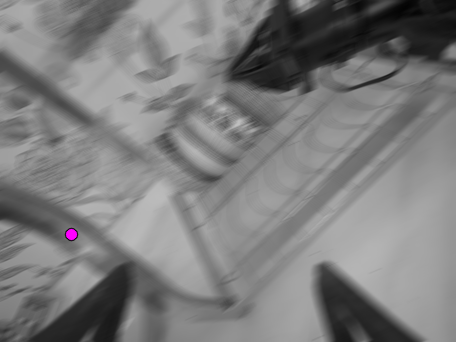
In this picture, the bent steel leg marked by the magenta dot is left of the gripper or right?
Left, as far as I can tell.

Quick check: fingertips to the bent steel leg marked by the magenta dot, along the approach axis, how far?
0.035 m forward.

